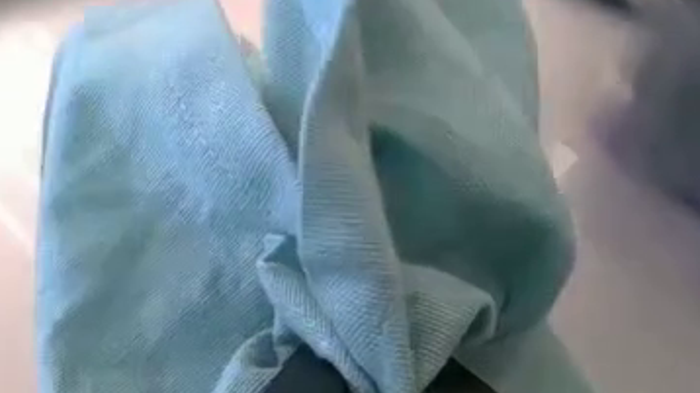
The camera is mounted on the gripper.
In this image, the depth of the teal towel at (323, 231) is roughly 9.1 centimetres.
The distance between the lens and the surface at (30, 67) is 38.4 centimetres.
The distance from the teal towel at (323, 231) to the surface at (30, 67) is 36.1 centimetres.
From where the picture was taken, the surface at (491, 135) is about 11.3 centimetres away.
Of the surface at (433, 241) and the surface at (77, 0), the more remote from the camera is the surface at (77, 0).
